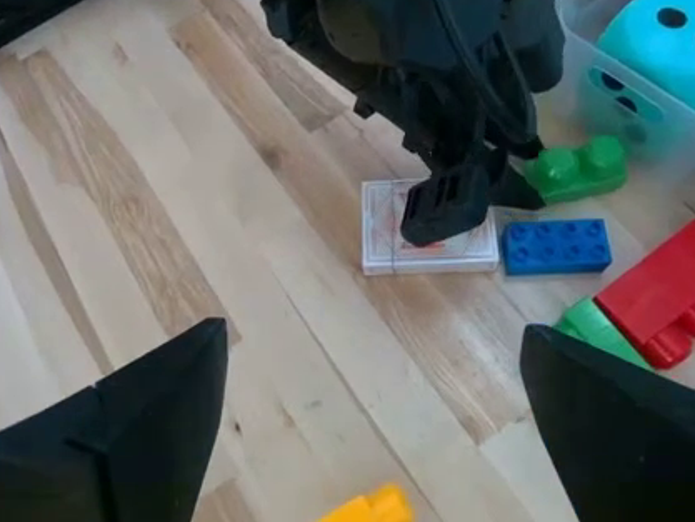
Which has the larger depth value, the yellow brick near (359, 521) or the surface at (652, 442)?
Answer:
the yellow brick near (359, 521)
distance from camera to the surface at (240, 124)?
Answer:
about 454 mm
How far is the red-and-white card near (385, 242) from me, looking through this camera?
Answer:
about 381 mm
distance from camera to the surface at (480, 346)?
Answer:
about 363 mm
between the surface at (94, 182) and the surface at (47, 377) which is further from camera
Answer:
the surface at (94, 182)
